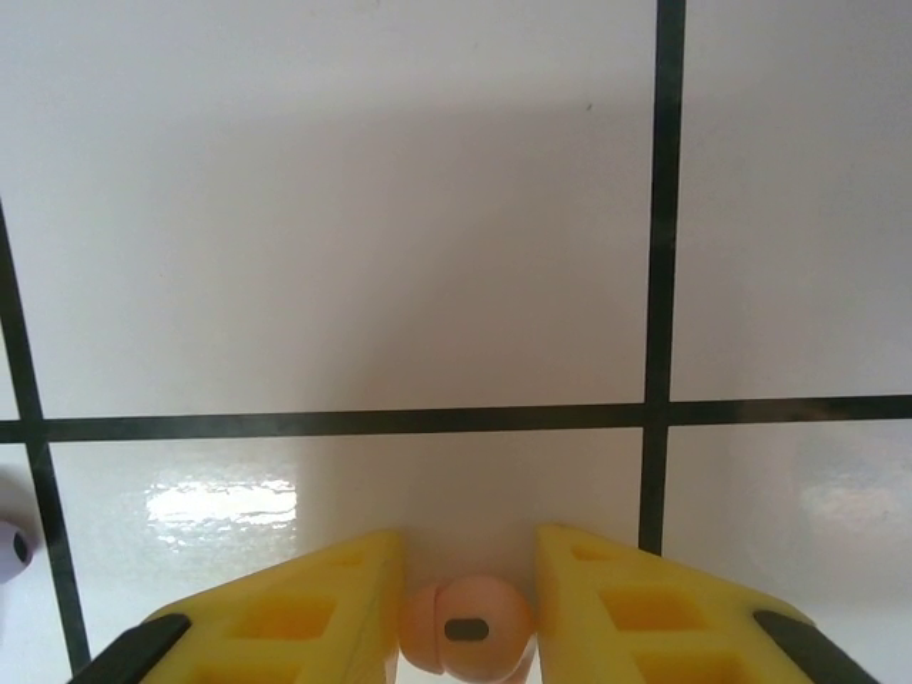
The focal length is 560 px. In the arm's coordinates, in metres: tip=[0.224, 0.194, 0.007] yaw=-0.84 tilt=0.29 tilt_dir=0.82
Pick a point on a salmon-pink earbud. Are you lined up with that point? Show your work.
Salmon-pink earbud: at (466, 627)
Spot straight below the gripper: (468, 553)
Error right in the picture: about 0.000 m
Error up in the picture: about -0.009 m
Picture right, in the arm's axes = (cos(yaw), sin(yaw)) = (cos(-0.84), sin(-0.84)) = (0.667, -0.745)
Picture up, in the arm's axes = (-sin(yaw), cos(yaw)) = (0.745, 0.667)
Move = error right * picture right + error up * picture up = 0.000 * (0.667, -0.745) + (-0.009) * (0.745, 0.667) = (-0.007, -0.006) m
New position = tip + move = (0.224, 0.194) + (-0.007, -0.006) = (0.217, 0.188) m
Distance to move = sqrt((-0.007)^2 + (-0.006)^2) = 0.009 m
Lined up (within 0.02 m)? 0.009 < 0.02, so yes
